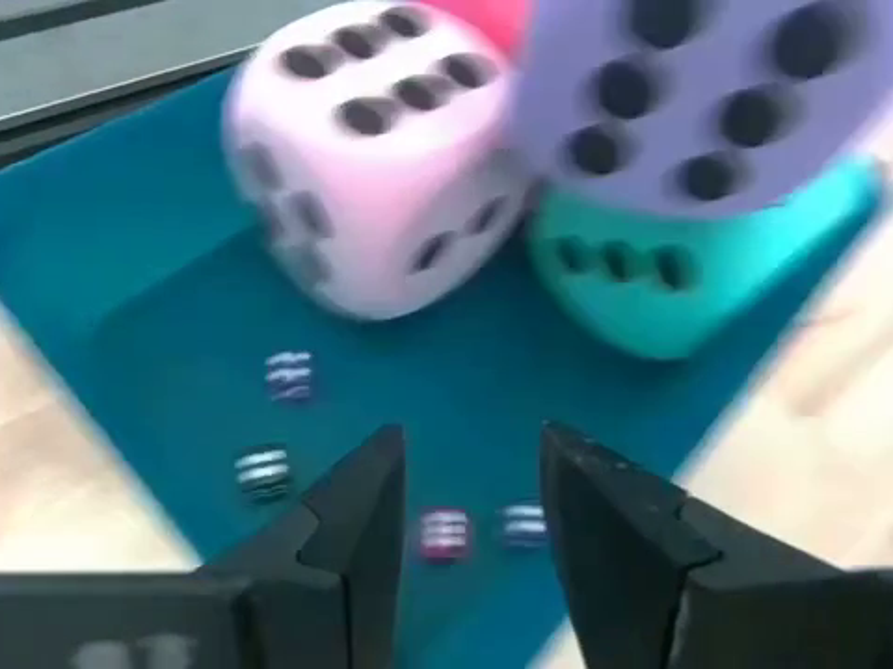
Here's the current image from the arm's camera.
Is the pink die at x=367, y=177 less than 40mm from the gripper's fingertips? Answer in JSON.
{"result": false}

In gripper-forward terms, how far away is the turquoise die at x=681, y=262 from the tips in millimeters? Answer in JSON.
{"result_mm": 89}

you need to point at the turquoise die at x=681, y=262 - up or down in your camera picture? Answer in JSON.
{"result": "up"}

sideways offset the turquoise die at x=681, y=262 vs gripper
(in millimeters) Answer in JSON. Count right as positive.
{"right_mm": 70}

